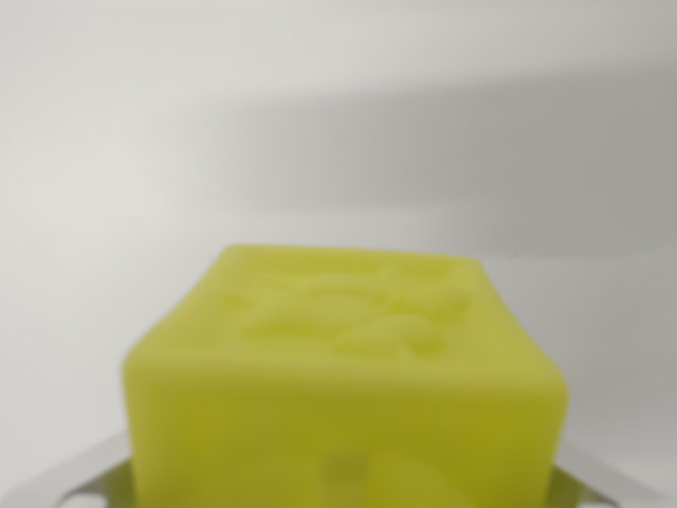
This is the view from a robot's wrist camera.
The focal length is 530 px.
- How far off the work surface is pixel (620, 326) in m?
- 0.000 metres
